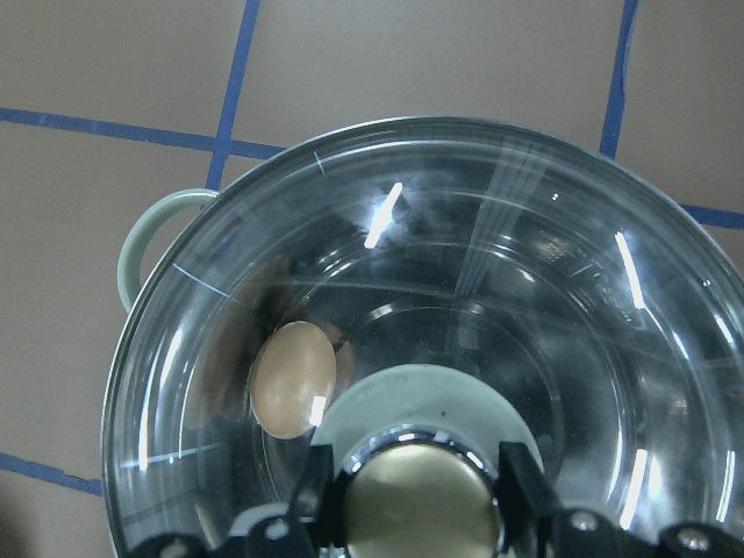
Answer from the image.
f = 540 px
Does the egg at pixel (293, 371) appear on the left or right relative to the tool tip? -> Left.
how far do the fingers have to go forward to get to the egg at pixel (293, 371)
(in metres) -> 0.105 metres.
